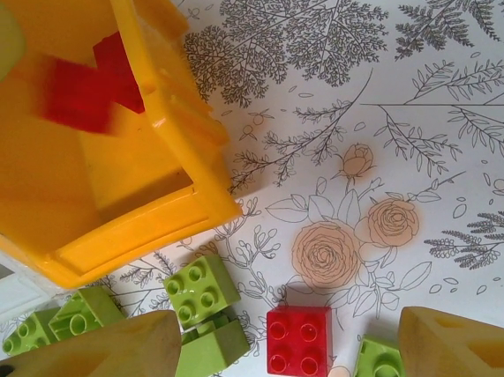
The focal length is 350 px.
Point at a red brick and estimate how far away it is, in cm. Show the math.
Pixel: (298, 339)
Opposite edges: (267, 343), (329, 343)
Apparent size = 329 - 267 = 62 px
Actual size: about 3.3 cm
Depth = focal length * actual size / apparent size = 350 * 3.3 / 62 = 18.6 cm
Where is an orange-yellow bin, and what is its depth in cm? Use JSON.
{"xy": [150, 220], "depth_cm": 18.2}
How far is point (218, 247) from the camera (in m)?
0.21
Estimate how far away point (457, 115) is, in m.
0.18
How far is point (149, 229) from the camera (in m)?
0.19
